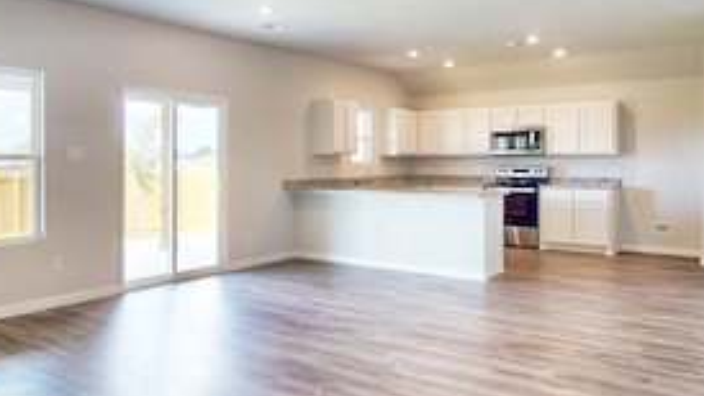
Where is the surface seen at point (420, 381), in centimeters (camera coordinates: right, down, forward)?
(35, 104, 384)

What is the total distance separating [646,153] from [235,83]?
5.73 metres

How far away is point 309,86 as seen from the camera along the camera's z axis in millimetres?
8411

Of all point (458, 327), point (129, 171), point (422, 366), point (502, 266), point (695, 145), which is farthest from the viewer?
point (695, 145)

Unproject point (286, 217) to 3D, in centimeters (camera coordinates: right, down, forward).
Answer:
(-90, 23, 814)

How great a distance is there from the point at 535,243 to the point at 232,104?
4.95 m

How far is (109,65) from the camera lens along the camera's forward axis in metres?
5.66

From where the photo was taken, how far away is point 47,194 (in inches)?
204

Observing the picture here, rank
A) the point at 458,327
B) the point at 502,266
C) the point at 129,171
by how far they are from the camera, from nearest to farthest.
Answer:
the point at 458,327
the point at 129,171
the point at 502,266

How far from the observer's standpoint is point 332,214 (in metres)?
8.06

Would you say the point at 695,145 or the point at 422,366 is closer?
the point at 422,366

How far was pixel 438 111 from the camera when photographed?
34.7ft

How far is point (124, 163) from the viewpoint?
5921mm

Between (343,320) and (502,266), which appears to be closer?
(343,320)

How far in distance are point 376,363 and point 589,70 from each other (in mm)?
6602

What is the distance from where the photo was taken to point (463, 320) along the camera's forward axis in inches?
209

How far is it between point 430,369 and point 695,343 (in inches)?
78.7

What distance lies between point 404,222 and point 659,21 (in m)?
3.26

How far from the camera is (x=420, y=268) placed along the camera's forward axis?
7.39m

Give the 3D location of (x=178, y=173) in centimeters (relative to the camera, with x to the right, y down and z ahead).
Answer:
(-188, -27, 656)

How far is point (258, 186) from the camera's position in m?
7.60

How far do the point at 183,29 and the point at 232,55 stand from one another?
80cm

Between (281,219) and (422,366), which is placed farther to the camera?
(281,219)
